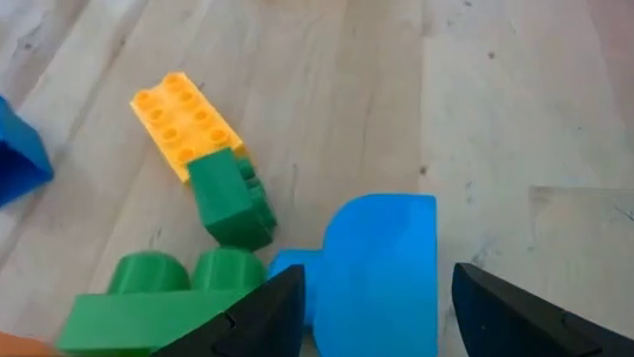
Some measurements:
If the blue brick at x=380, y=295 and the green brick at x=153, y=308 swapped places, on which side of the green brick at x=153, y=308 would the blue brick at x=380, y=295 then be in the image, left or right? left
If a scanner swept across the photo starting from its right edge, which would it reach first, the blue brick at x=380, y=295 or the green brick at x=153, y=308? the blue brick
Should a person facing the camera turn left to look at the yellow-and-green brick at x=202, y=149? no
